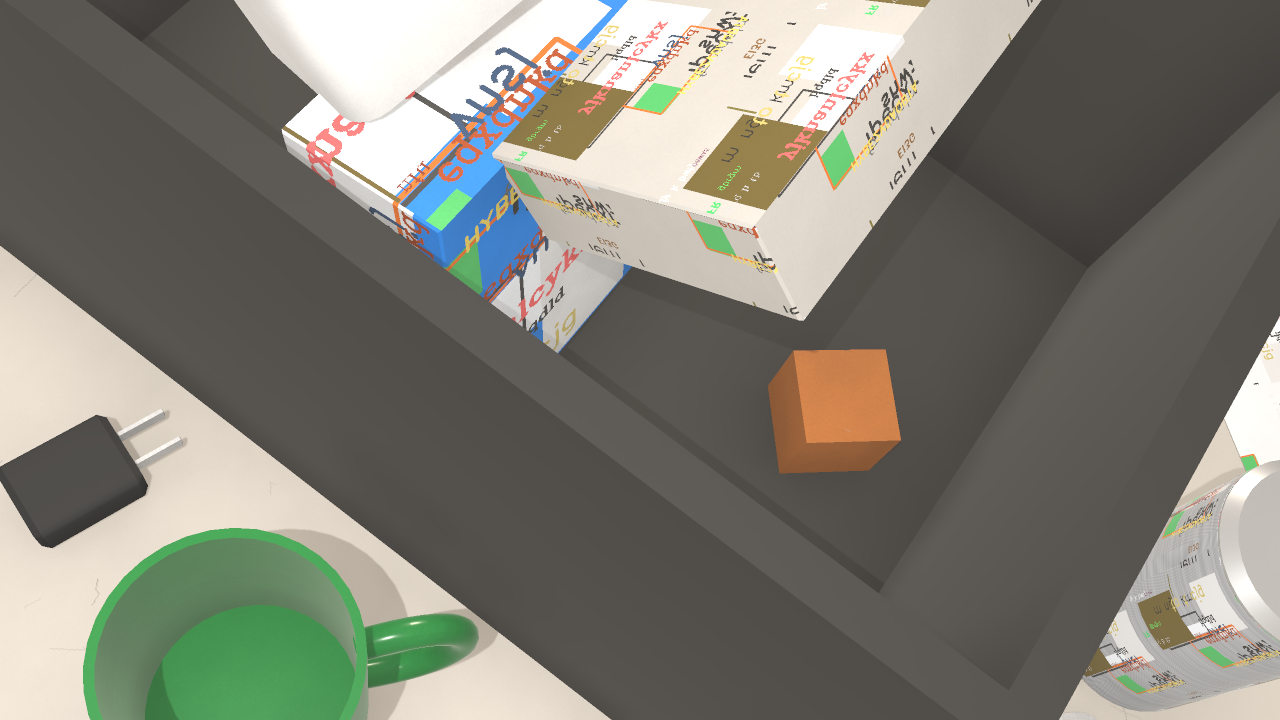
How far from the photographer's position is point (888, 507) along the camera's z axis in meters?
0.543

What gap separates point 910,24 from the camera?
350 mm

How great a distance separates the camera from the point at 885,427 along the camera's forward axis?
514 mm

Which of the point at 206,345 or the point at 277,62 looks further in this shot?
the point at 277,62

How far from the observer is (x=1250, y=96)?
48.5cm

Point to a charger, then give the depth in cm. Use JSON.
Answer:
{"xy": [79, 478], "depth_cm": 47.5}

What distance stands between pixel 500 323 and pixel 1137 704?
337mm

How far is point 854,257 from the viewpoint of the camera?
0.585 m

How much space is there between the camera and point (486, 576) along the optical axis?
44.7 centimetres

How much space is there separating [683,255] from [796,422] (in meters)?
0.169

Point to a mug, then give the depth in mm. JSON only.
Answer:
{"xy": [251, 637], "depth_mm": 479}

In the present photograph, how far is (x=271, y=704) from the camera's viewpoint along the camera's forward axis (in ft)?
1.547

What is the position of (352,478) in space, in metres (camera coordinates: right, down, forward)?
(-0.097, 0.040, 0.458)

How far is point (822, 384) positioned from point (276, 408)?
20.2 centimetres

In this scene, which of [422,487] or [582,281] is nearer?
[422,487]

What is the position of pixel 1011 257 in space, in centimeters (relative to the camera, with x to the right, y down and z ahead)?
(16.4, -4.5, 59.9)

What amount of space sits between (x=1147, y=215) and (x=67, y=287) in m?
0.424

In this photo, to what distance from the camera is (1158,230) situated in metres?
0.508
